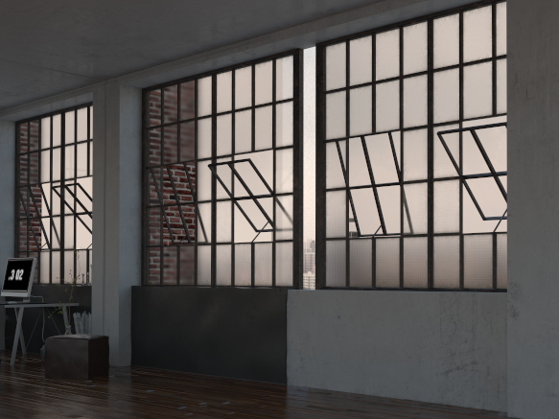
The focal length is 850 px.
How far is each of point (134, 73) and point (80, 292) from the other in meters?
2.82

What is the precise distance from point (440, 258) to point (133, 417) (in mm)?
2705

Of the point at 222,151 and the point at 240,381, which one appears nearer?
the point at 240,381

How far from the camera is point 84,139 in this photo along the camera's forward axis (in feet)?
35.8

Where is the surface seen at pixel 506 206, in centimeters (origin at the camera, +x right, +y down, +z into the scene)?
(181, -2, 669)

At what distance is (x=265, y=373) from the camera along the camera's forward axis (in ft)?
26.4

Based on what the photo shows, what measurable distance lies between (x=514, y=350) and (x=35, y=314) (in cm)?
723

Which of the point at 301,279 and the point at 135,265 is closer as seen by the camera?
the point at 301,279

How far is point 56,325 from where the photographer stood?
10911 millimetres

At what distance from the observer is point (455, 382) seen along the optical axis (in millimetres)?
6487

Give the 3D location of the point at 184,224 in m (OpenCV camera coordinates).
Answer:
(-1.04, 0.17, 9.47)

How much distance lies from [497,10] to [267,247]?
10.4ft

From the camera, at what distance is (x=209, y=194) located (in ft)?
29.7

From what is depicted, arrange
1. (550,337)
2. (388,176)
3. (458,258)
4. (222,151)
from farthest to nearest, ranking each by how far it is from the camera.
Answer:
(222,151)
(388,176)
(458,258)
(550,337)

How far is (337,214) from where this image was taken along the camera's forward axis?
771 cm

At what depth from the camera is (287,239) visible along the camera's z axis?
26.8ft

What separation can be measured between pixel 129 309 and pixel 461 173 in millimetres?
4570

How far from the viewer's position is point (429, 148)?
6.96 meters

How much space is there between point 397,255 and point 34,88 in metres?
5.49

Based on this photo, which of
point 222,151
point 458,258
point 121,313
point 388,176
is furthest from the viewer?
point 121,313

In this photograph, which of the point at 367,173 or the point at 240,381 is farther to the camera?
the point at 240,381

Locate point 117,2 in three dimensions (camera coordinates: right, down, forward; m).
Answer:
(-1.32, -1.69, 7.21)

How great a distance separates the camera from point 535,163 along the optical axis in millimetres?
5911
